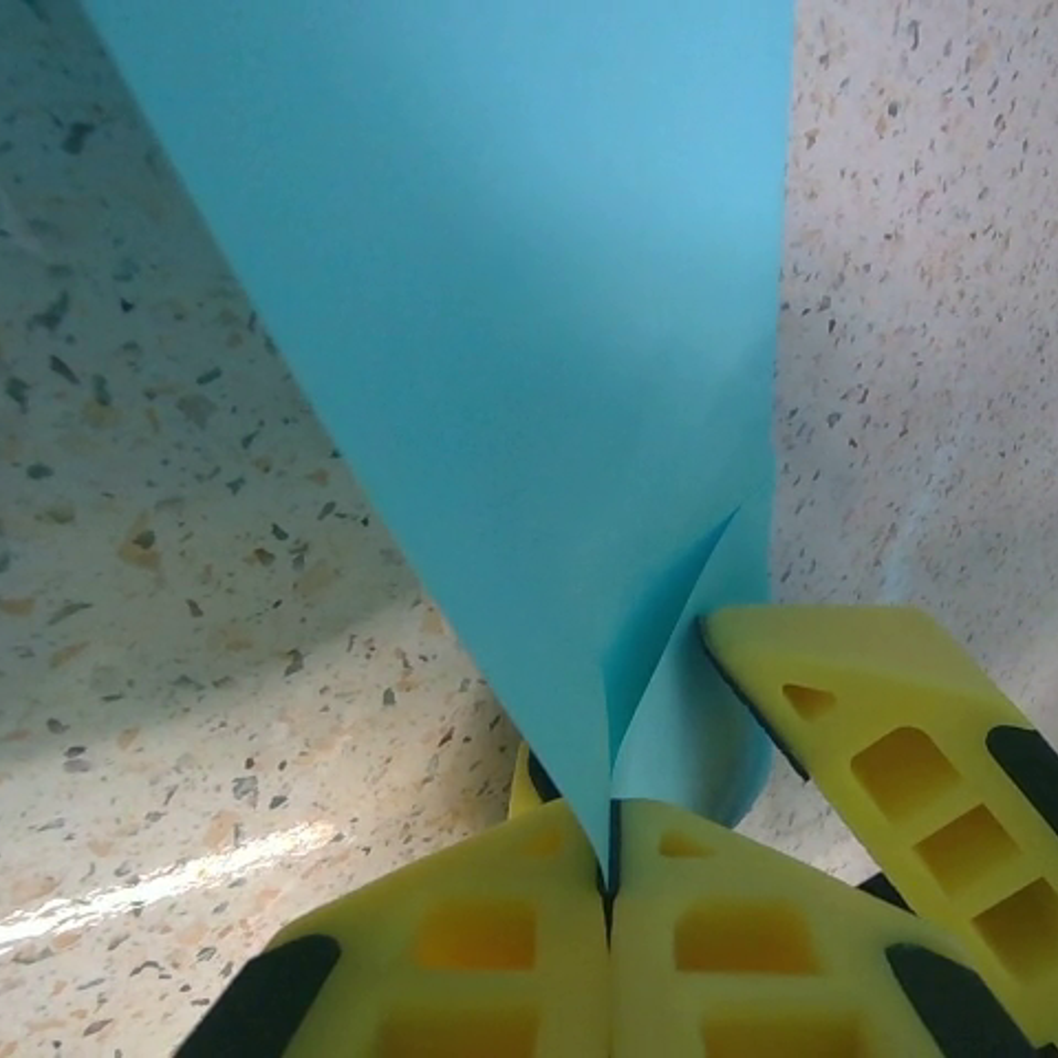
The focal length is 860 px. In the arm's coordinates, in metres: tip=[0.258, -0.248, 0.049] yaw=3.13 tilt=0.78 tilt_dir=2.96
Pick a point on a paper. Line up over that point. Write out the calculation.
Paper: at (494, 214)
Spot straight below the gripper: (411, 662)
Error right in the image ~ 0.016 m
Error up in the image ~ 0.056 m
Image right, in the arm's axes = (cos(yaw), sin(yaw)) = (cos(3.13), sin(3.13)) = (-1.000, 0.012)
Image up, in the arm's axes = (-sin(yaw), cos(yaw)) = (-0.012, -1.000)
Move = error right * image right + error up * image up = 0.016 * (-1.000, 0.012) + 0.056 * (-0.012, -1.000) = (-0.017, -0.056) m
Goal = tip + move = (0.258, -0.248) + (-0.017, -0.056) = (0.241, -0.304) m
Length of the move = sqrt((-0.017)**2 + (-0.056)**2) = 0.059 m
Lined up already (within 0.02 m)? 0.059 >= 0.02, so no
